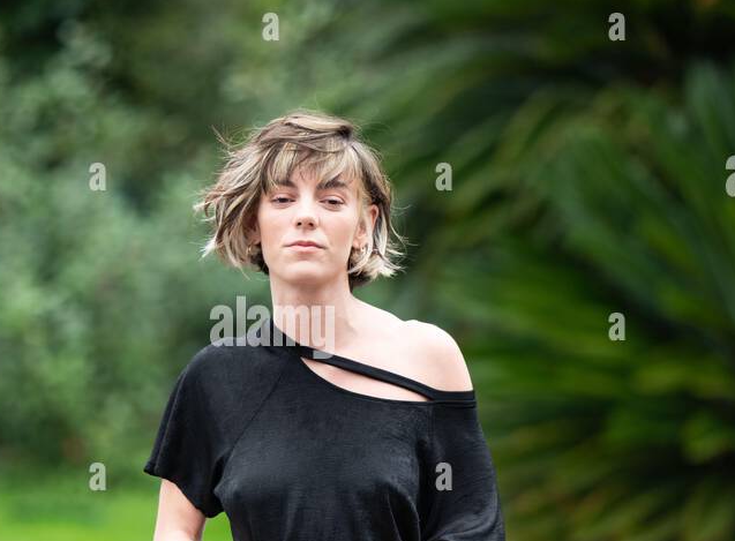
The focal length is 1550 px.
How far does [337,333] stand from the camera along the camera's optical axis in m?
2.54

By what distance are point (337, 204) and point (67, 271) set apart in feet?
42.2

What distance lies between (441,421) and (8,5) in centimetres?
1854

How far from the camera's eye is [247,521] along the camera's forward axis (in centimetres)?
246

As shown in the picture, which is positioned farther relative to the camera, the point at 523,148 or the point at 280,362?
the point at 523,148

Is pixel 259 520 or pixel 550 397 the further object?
pixel 550 397

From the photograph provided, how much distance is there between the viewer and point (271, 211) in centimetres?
251

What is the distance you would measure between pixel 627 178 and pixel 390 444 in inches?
313

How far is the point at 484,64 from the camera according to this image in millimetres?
11131

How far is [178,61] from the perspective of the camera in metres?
21.8

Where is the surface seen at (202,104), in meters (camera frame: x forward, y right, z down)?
(21.70, -2.30, -2.30)

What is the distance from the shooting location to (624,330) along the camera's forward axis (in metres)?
10.3

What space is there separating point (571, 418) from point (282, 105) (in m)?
7.03

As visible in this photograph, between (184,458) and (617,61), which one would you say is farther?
(617,61)

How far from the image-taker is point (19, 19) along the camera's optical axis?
1973 centimetres

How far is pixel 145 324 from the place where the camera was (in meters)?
15.3

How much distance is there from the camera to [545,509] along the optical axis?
10.6 metres

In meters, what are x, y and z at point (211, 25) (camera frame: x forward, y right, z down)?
(22.68, -2.26, -3.53)

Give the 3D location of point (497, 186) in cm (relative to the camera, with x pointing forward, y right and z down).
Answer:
(1092, 90, -58)

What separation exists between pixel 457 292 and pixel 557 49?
1.78 metres

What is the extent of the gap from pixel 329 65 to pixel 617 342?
731cm
